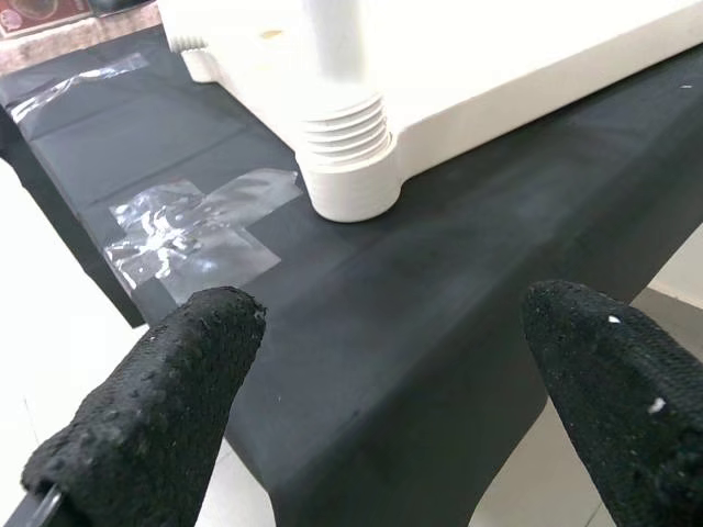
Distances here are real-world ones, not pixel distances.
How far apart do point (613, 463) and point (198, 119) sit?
17.42 inches

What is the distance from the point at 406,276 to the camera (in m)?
0.228

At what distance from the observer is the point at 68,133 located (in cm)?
46.0

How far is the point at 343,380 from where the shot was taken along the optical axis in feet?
0.620

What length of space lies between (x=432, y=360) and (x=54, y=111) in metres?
0.549

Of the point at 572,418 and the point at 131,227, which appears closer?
the point at 572,418

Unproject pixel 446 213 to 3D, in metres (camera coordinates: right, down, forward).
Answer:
(0.053, -0.029, 0.258)

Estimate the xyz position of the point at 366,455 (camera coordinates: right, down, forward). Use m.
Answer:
(0.005, 0.076, 0.178)

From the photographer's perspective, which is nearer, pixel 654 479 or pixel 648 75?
pixel 654 479

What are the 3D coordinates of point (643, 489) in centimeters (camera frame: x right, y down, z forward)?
(4.1, 3.2, 6.3)

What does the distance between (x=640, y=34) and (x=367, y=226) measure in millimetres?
243

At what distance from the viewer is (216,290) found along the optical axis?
95 millimetres

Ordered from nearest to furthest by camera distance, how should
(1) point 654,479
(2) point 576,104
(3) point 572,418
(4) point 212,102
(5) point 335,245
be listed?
(1) point 654,479 < (3) point 572,418 < (5) point 335,245 < (2) point 576,104 < (4) point 212,102

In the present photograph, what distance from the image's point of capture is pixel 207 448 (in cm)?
7.5

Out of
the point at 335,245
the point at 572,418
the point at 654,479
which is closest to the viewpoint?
the point at 654,479

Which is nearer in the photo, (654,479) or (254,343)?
(654,479)

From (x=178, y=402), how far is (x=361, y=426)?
0.125 m

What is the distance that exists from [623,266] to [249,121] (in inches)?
12.63

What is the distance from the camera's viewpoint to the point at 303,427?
176 mm

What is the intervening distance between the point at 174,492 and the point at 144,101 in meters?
0.518

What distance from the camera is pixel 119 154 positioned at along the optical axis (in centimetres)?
40.3

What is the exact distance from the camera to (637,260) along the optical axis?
0.280 m

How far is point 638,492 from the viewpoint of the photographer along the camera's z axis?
6.4cm
